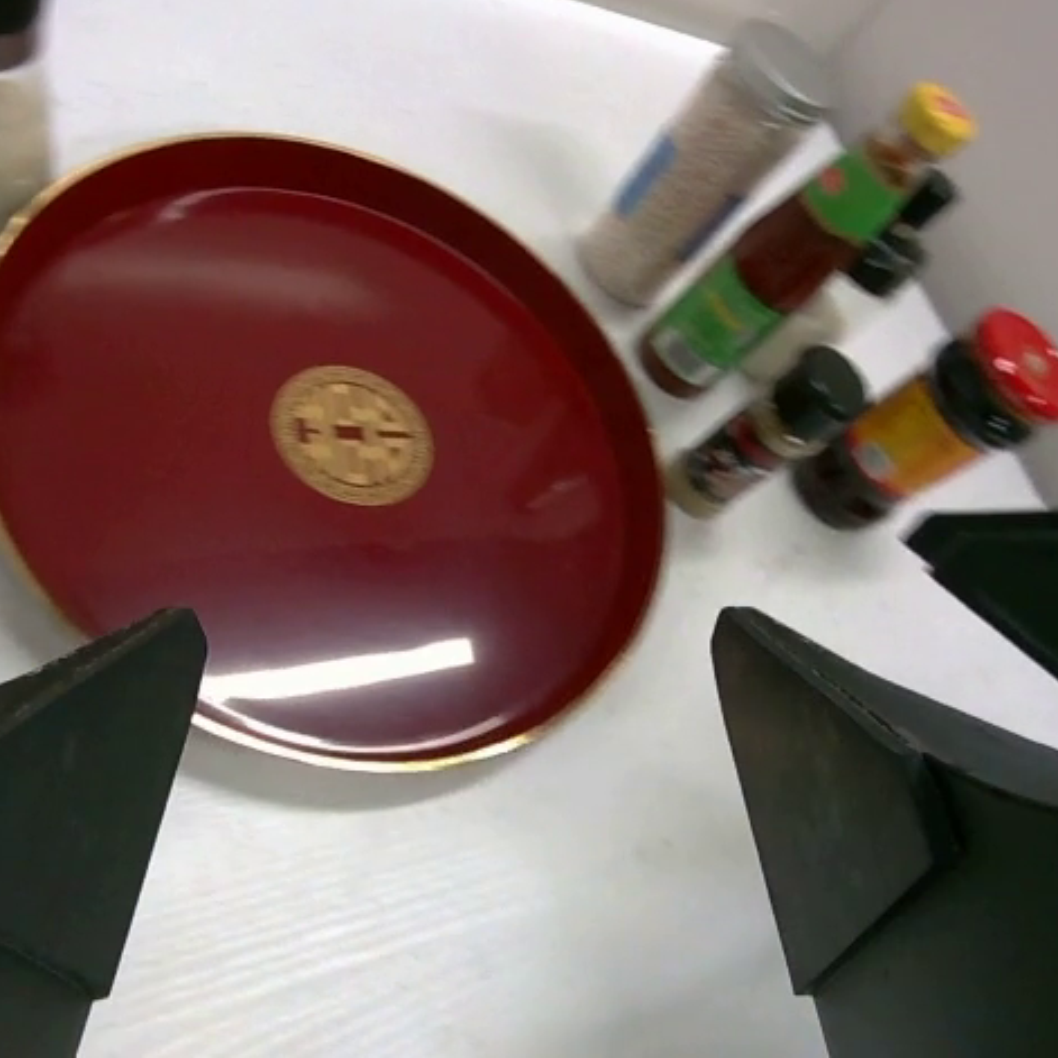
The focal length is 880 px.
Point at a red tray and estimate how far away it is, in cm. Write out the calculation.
Position in the image: (277, 394)
Endpoints: (24, 216), (599, 676)
Size in pixels = √((599 - 24)² + (676 - 216)²) = 736 px
Physical size ≈ 29.3 cm
Depth = focal length × physical size / size in pixels = 880 × 29.3 / 736 = 35.0 cm
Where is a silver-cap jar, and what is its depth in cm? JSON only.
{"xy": [746, 115], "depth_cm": 41.4}
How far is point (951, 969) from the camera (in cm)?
7.5
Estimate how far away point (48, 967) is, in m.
0.099
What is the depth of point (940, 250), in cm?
75.3
